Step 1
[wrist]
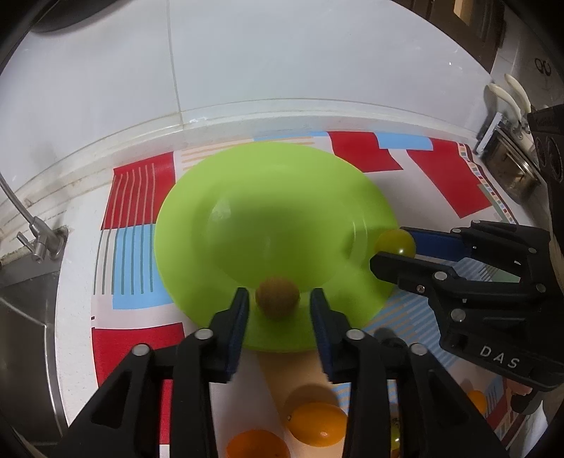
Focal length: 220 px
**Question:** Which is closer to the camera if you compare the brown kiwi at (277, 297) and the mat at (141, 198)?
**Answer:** the brown kiwi

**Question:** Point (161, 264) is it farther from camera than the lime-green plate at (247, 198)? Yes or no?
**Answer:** no

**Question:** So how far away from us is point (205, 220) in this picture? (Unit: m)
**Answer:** 0.183 m

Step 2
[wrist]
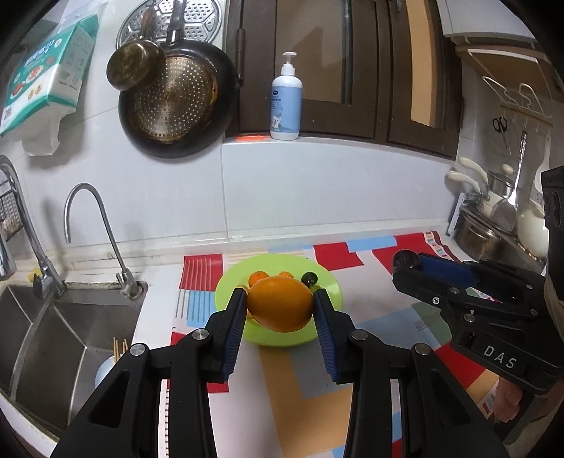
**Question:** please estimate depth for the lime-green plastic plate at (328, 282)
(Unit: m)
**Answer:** 0.384 m

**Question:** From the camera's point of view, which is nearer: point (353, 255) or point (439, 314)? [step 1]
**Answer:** point (439, 314)

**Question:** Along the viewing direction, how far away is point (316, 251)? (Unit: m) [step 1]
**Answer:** 0.177 m

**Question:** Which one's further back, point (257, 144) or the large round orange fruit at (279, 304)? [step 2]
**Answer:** point (257, 144)

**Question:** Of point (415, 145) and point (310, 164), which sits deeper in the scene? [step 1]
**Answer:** point (415, 145)

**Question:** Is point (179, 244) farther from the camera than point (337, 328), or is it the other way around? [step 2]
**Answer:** point (179, 244)

